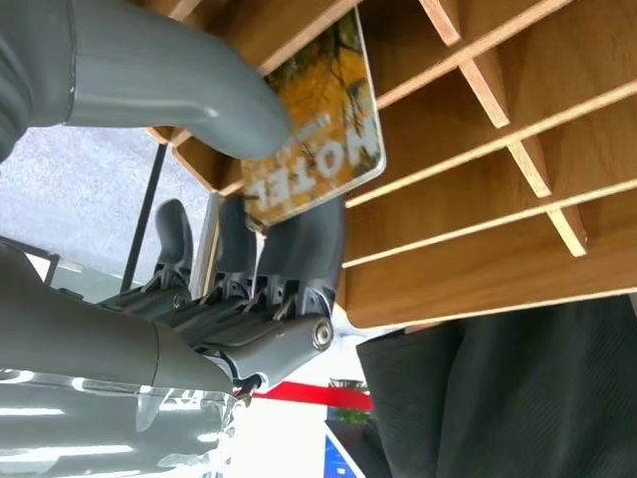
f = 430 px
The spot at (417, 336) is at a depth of 0.665m.
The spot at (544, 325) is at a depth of 0.624m.
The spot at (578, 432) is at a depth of 0.569m.
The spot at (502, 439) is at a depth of 0.580m.
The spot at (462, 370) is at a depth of 0.624m.
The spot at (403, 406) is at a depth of 0.638m.
